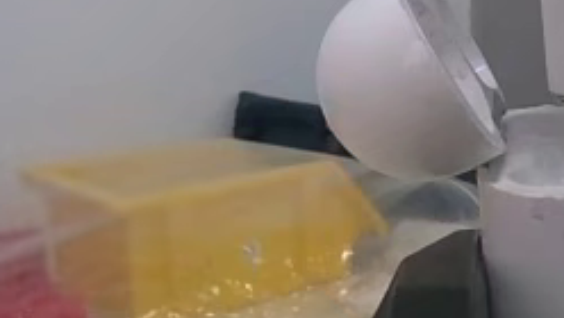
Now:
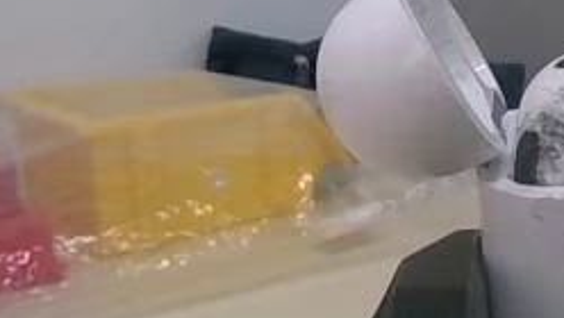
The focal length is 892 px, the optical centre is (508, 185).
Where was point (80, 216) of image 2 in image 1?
[117, 300]
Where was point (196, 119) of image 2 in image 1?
[232, 193]
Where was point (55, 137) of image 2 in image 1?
[89, 215]
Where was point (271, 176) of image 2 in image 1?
[309, 250]
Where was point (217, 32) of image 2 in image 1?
[244, 98]
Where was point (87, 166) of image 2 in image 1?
[122, 245]
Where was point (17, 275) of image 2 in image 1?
out of view
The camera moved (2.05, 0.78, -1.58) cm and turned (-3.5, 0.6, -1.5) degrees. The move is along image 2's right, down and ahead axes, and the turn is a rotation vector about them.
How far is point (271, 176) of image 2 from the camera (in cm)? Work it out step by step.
Match in image 1: (309, 250)
Lens distortion: small
Corrected for the turn = (309, 250) rotated by (3.5, -0.6, 1.5) degrees = (299, 190)
Parallax in x = 299 - 271 = 28 px
Pixels from centre = 299 - 508 = -209 px
Depth = (focal length · move right - pixels from centre · move ahead) / parallax = (892 · 2.05 - (-209) · (-1.58)) / 28 = (1828.6 - 330.22) / 28 = 1498.38 / 28 = 53.5 cm
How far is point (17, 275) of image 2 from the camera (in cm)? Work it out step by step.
Match in image 1: out of view, so can't triangulate
Depth ≈ 41.8 cm
